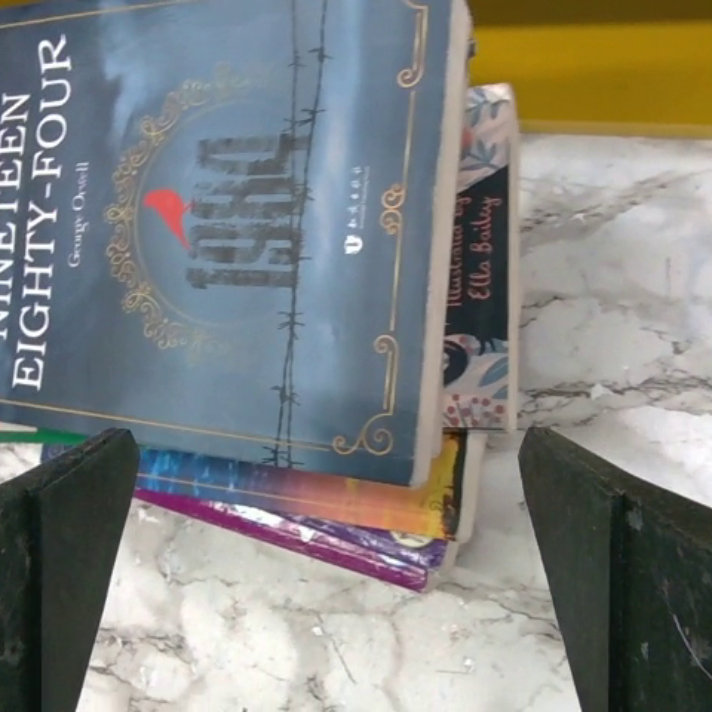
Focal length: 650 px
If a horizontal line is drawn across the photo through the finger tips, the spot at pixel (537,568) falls below it.
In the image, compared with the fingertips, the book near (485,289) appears higher.
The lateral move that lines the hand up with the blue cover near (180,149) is 4.6 cm to the left.
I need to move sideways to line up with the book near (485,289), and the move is 5.4 cm to the right.
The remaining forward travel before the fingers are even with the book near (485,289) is 8.1 cm.
